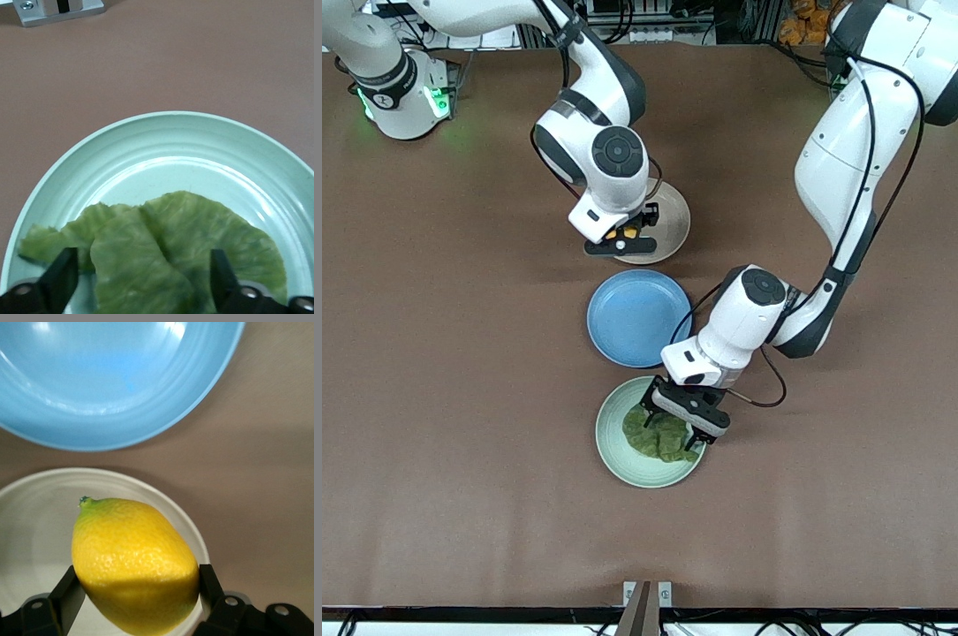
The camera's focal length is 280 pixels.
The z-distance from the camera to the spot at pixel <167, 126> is 7.8 in.
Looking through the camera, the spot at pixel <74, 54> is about 10.0 in away.
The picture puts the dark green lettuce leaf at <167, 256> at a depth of 6.3 in.
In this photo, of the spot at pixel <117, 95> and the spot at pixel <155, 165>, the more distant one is the spot at pixel <117, 95>.
